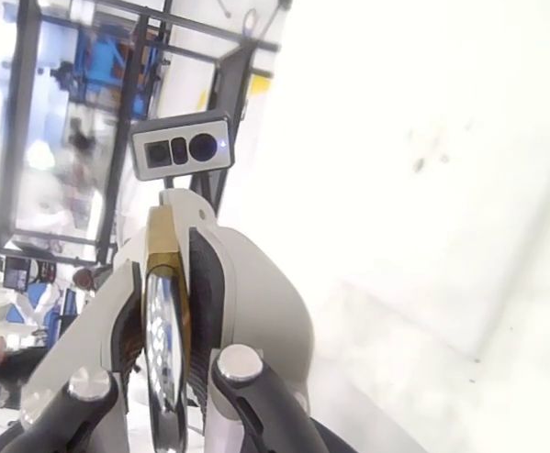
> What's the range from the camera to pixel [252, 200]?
70.0 centimetres
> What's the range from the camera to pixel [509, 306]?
29.7 centimetres
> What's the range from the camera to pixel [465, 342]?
31.8 centimetres
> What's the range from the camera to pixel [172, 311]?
11.5 centimetres
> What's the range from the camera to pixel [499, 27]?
34.6 centimetres
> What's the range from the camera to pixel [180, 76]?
378.0 centimetres
